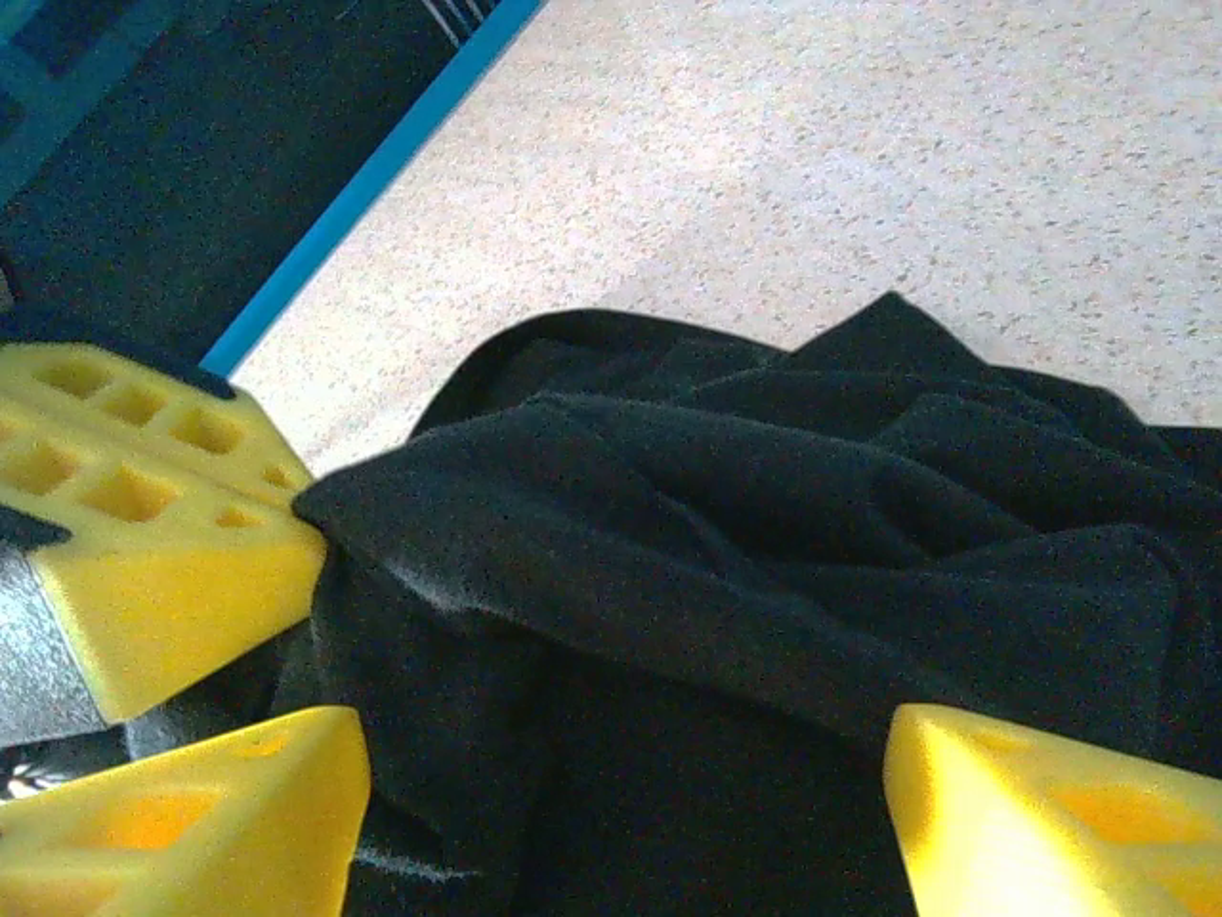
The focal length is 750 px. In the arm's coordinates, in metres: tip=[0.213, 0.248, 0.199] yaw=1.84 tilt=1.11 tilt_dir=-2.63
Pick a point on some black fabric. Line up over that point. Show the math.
Black fabric: at (642, 591)
Where the gripper would land: (895, 876)
Offset right in the image: about -0.002 m
Offset up in the image: about 0.026 m
Image right, in the arm's axes = (cos(yaw), sin(yaw)) = (cos(1.84), sin(1.84)) = (-0.266, 0.964)
Image up, in the arm's axes = (-sin(yaw), cos(yaw)) = (-0.964, -0.266)
Move = offset right * image right + offset up * image up = -0.002 * (-0.266, 0.964) + 0.026 * (-0.964, -0.266) = (-0.025, -0.009) m
Target = tip + move = (0.213, 0.248) + (-0.025, -0.009) = (0.188, 0.239) m
Length of the move = sqrt((-0.025)^2 + (-0.009)^2) = 0.027 m
Lined up to begin with (within 0.02 m)? 0.027 >= 0.02, so no
